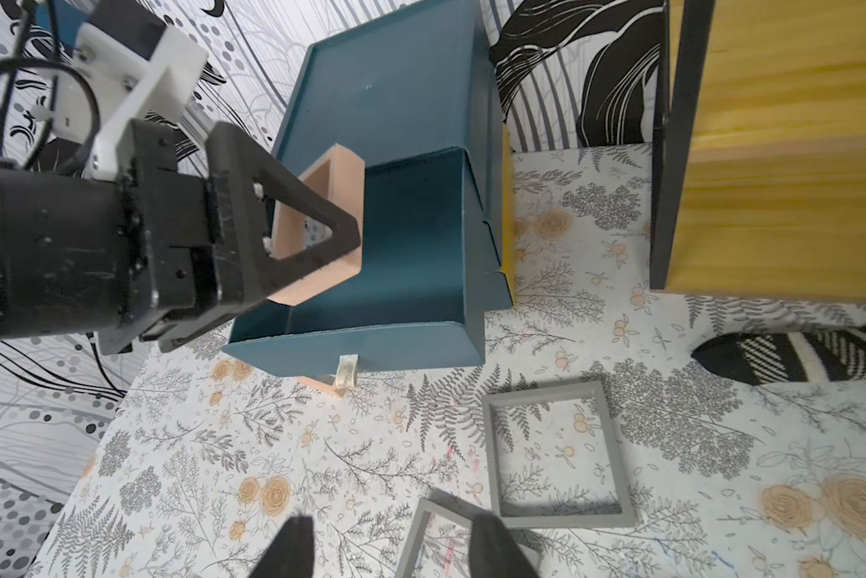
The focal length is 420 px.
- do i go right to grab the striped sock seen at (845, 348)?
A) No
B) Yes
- B) Yes
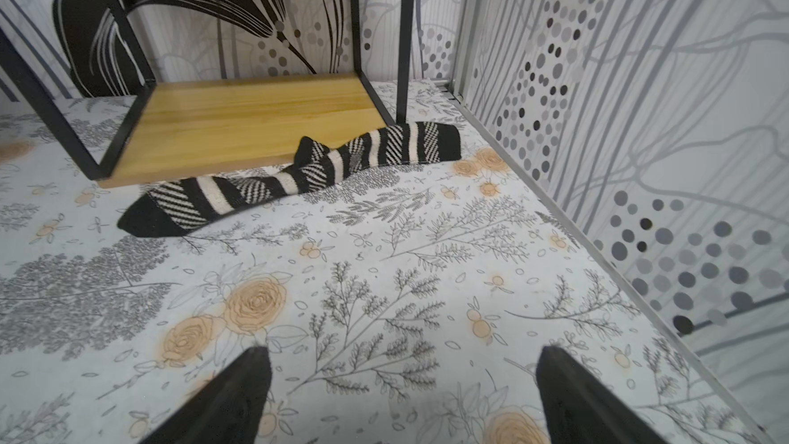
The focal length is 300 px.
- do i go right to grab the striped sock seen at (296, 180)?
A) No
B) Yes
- A) No
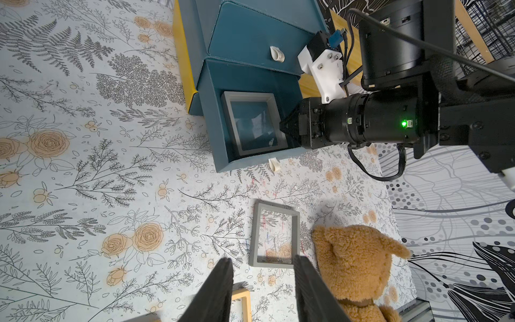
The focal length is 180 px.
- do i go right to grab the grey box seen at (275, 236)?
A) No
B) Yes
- B) Yes
